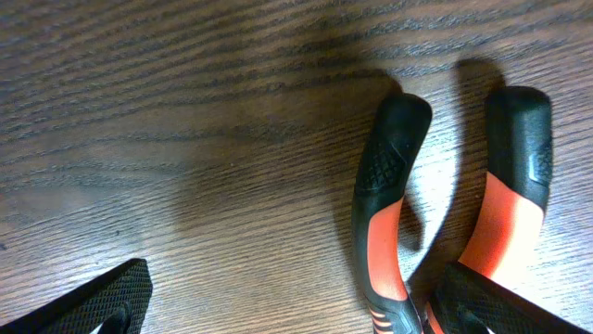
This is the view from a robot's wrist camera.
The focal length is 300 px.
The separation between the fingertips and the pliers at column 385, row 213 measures 3.5 centimetres.
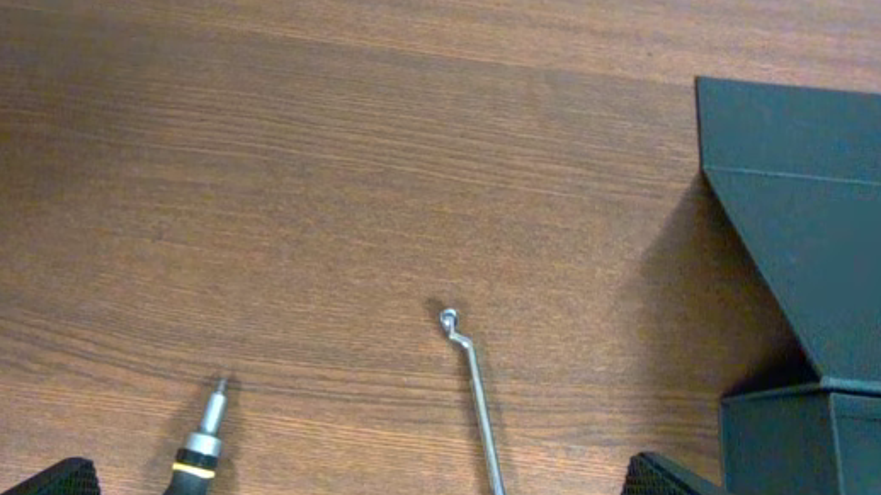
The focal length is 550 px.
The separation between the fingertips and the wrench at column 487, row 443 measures 25.9 centimetres.
